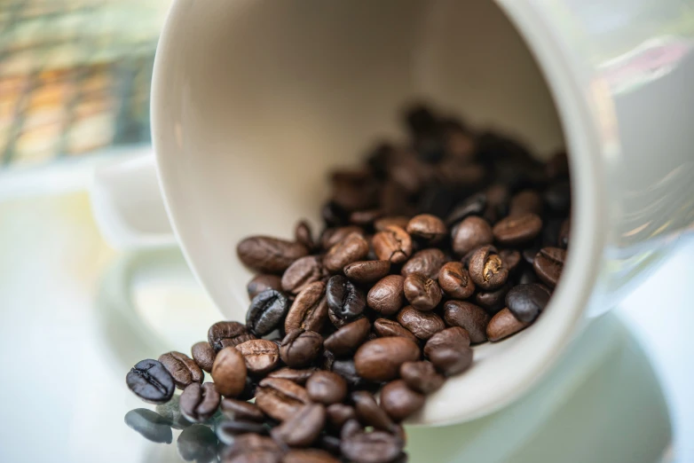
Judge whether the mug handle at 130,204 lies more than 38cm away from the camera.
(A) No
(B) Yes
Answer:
(A) No
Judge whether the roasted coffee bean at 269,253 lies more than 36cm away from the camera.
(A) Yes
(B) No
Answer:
(B) No
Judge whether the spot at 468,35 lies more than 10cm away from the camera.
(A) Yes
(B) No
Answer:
(A) Yes
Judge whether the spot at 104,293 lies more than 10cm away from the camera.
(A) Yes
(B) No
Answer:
(A) Yes
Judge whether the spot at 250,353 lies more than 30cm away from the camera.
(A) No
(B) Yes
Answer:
(A) No
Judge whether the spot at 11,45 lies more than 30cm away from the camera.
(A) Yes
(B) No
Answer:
(B) No
